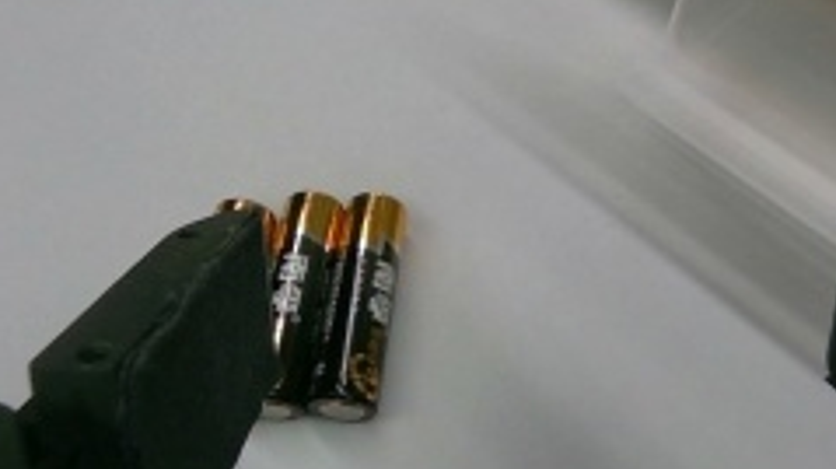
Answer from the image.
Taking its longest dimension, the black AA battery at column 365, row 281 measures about 5.1 centimetres.
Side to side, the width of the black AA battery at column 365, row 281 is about 1.3 centimetres.
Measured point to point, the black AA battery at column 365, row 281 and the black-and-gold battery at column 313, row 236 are 1.6 centimetres apart.
